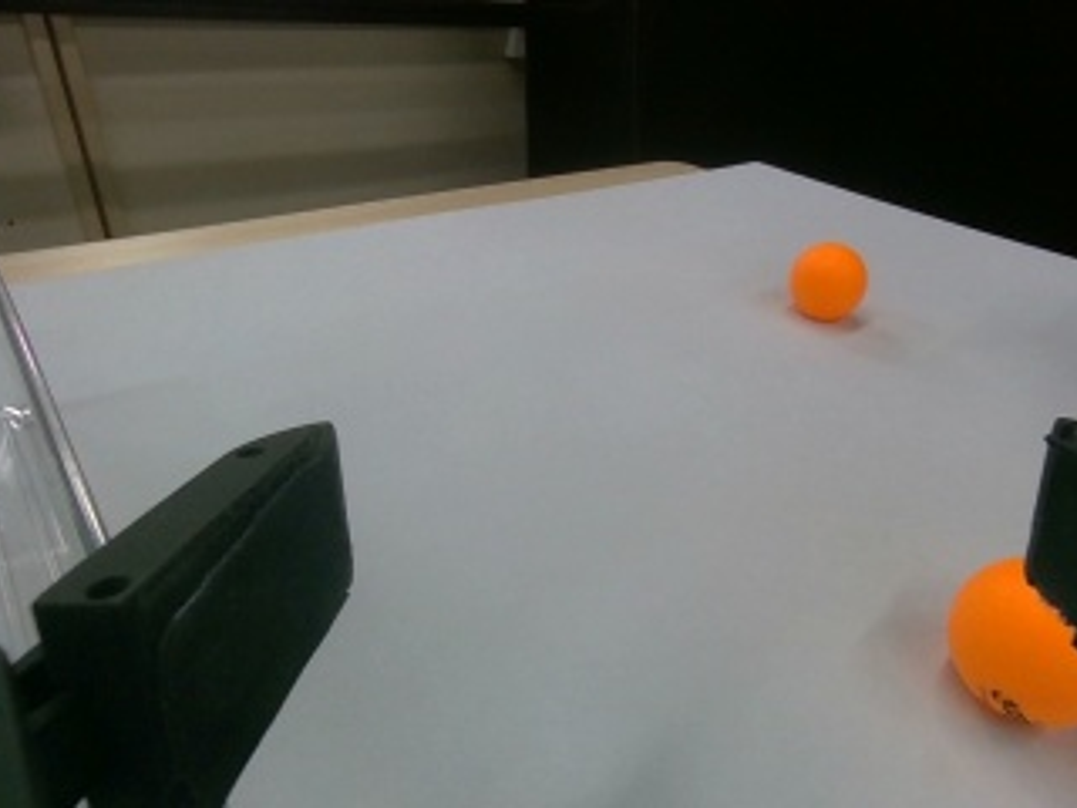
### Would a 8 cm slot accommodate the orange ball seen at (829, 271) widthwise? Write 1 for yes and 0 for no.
1

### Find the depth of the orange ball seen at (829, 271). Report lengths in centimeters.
Approx. 36.9 cm

